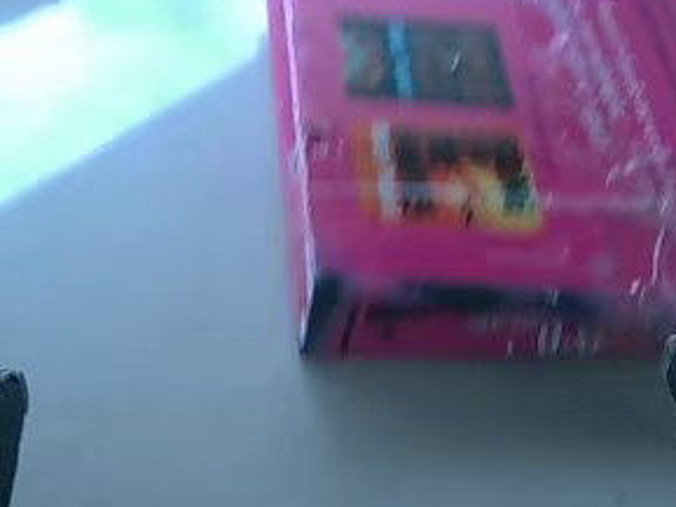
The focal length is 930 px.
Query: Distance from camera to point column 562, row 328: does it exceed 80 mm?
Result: Yes
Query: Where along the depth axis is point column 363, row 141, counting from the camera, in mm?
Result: 185 mm
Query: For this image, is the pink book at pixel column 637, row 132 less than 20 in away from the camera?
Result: Yes
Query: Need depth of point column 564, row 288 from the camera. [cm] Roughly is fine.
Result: 17 cm
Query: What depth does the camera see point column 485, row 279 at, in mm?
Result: 171 mm
